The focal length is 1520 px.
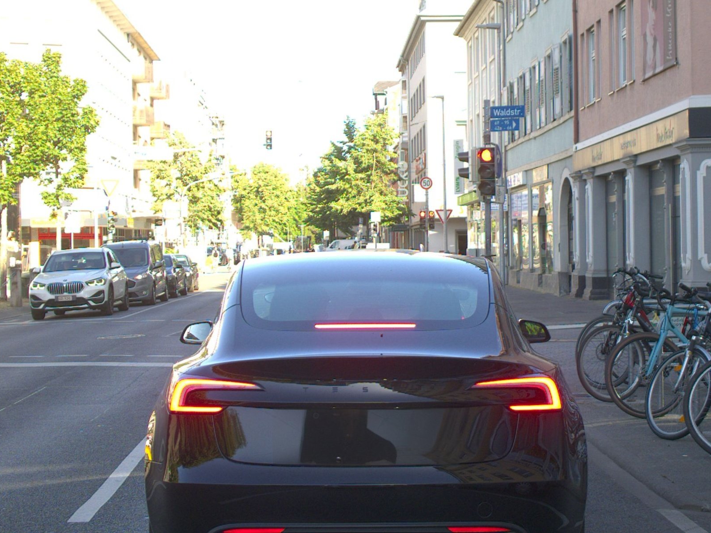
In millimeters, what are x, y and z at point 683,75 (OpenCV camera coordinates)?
(6248, -3608, 28942)

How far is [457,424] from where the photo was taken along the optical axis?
19.1 feet

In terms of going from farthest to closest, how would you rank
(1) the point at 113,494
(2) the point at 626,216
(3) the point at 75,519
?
(2) the point at 626,216 > (1) the point at 113,494 > (3) the point at 75,519

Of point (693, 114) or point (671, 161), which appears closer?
point (693, 114)

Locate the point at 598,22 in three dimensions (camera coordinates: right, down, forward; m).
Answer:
(6.11, -6.09, 38.21)

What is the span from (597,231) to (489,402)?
33.8 m

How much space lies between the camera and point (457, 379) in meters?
5.80

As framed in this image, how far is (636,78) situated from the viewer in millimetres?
34137

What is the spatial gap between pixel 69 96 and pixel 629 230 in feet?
60.1

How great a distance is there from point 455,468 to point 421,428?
0.66ft

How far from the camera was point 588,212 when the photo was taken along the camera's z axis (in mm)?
39081

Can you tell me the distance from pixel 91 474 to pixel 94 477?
0.23ft

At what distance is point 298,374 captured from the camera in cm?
570

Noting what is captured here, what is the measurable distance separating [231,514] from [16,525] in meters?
2.79

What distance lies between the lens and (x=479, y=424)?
582 centimetres

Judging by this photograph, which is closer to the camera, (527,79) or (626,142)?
(626,142)

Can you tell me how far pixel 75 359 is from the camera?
19.9 metres

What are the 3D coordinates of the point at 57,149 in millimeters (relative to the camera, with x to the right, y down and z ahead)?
(-8624, -3367, 44174)

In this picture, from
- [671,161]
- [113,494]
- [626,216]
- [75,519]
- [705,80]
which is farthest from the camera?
[626,216]

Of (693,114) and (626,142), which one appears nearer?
(693,114)

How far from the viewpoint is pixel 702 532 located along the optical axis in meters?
7.80

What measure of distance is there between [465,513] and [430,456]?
248 millimetres

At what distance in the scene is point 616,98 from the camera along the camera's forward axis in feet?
117
